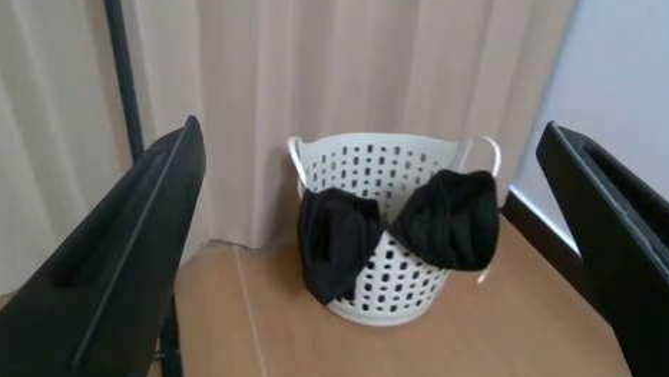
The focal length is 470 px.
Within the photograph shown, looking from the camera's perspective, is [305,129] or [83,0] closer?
[83,0]

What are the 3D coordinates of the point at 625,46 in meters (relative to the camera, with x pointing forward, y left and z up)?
(1.000, -0.637, 0.311)

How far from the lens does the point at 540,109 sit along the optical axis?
1.256m

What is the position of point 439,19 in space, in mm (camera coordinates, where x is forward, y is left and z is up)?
(1013, -230, 374)

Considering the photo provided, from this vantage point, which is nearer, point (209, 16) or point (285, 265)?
point (209, 16)

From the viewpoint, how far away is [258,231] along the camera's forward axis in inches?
47.19

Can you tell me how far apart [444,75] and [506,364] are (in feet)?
2.191

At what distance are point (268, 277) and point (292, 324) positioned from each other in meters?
0.159

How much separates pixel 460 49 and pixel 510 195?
0.541m

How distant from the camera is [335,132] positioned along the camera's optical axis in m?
1.134

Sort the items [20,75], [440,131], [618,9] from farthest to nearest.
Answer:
1. [440,131]
2. [618,9]
3. [20,75]

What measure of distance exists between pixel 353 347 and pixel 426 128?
55.7 centimetres

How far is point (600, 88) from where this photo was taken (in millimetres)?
1075

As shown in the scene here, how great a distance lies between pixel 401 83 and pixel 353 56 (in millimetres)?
147

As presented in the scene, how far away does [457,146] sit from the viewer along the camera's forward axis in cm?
111.6

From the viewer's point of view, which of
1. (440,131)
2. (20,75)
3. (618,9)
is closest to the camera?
(20,75)

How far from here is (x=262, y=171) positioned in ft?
3.632

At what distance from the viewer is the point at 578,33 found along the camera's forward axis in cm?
110.3

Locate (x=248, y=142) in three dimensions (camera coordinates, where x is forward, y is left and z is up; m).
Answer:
(1.049, 0.194, 0.104)

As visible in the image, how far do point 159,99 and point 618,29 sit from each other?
993 mm

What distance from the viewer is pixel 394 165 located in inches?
47.86

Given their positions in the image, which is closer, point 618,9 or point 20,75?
point 20,75

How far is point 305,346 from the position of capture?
3.394 ft
